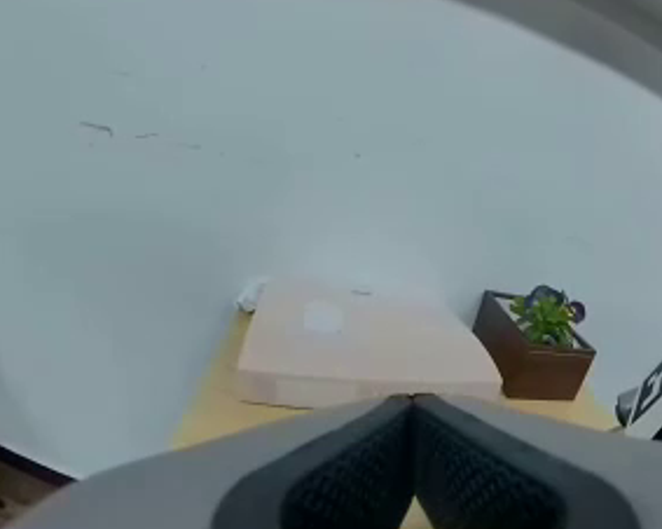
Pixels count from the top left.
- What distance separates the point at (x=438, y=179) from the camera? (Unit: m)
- Approximately 0.563 m.
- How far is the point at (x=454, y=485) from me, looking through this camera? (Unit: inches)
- I'd estimate 3.4 in.
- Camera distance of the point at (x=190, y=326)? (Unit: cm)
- It's roughly 66.8 cm from the lens.
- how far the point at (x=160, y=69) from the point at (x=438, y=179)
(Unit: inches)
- About 19.8 in apart.
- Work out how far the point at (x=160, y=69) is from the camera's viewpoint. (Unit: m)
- About 0.524 m.
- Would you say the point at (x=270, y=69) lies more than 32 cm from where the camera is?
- yes
